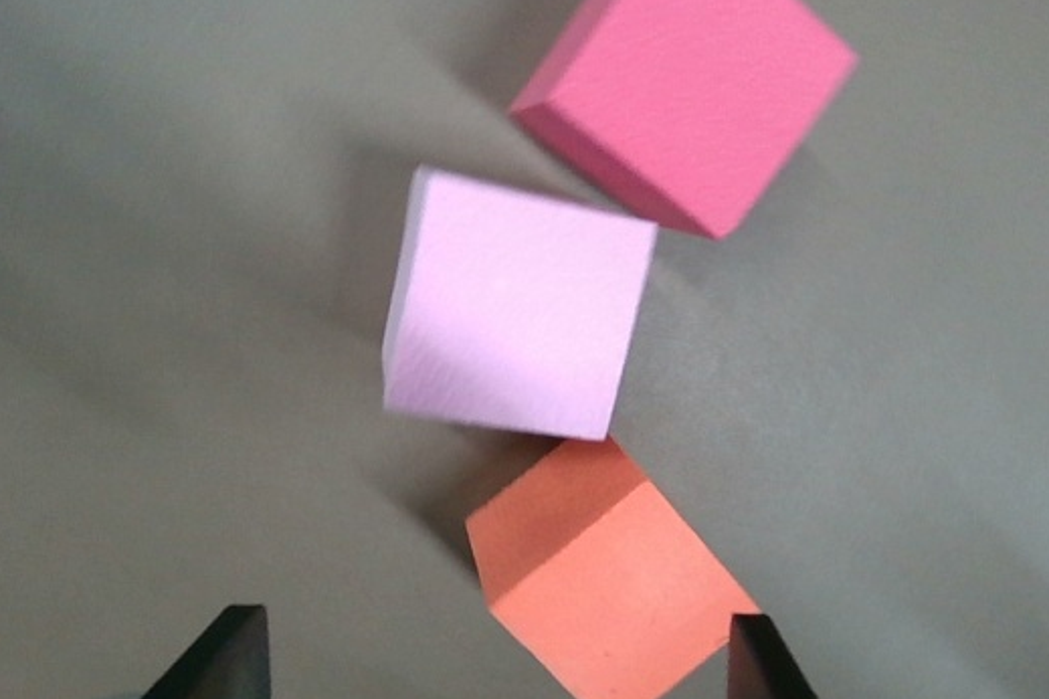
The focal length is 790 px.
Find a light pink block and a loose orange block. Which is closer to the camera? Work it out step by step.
Light pink block: at (518, 302), depth ≈ 19.8 cm
Loose orange block: at (607, 594), depth ≈ 22.8 cm
Comparison: 19.8 < 22.8
Closer to the camera: light pink block
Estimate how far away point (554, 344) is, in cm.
20.3
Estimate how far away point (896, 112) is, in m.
0.273
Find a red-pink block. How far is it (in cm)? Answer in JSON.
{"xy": [692, 63], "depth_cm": 19.5}
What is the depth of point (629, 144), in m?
0.196
